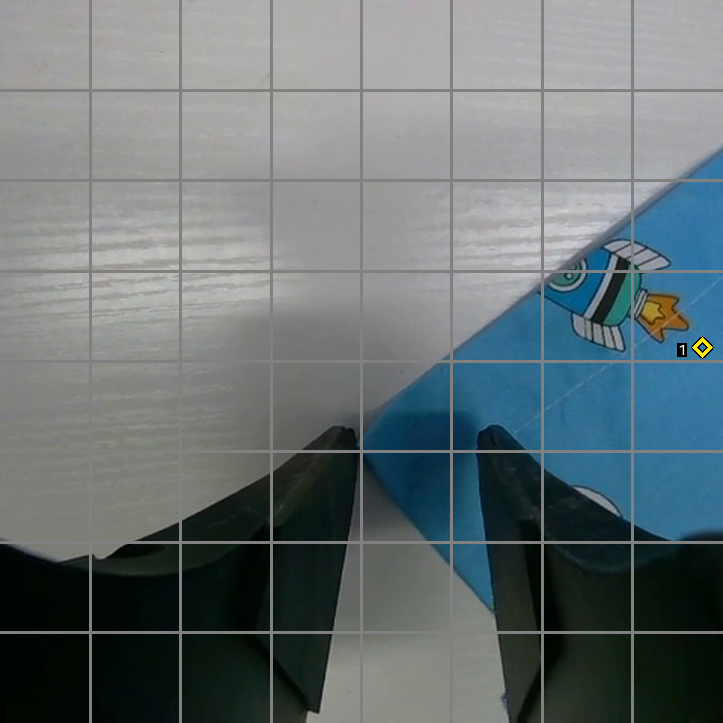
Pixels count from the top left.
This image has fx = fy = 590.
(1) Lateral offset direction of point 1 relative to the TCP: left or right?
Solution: right
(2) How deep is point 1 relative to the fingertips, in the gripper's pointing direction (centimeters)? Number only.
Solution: 1.9
